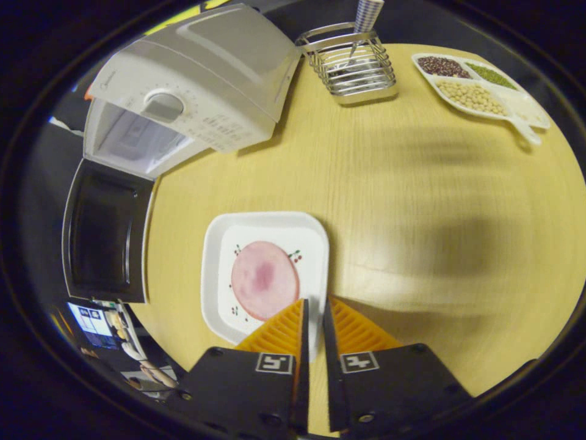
Query: Of the two, the spot at pixel (180, 177) and the spot at pixel (411, 149), which is closest to the camera? Format: JSON
Result: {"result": "spot at pixel (411, 149)"}
Query: Of the two, the spot at pixel (385, 201) and the spot at pixel (434, 263), which is closest to the camera? Format: JSON
Result: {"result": "spot at pixel (434, 263)"}
Query: Of the two, the spot at pixel (179, 214) and the spot at pixel (225, 327), which is closest to the camera? Format: JSON
Result: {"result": "spot at pixel (225, 327)"}
Query: What's the camera depth reading for the spot at pixel (253, 227) in centimetres? Format: JSON
Result: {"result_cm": 18.9}
Query: How much is the distance from the spot at pixel (225, 327) to the spot at pixel (180, 177) in centimetres? Format: JSON
Result: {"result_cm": 30.9}
Query: Say how far the spot at pixel (385, 201) is from the spot at pixel (434, 263). [centimetres] Format: JSON
Result: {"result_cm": 6.5}
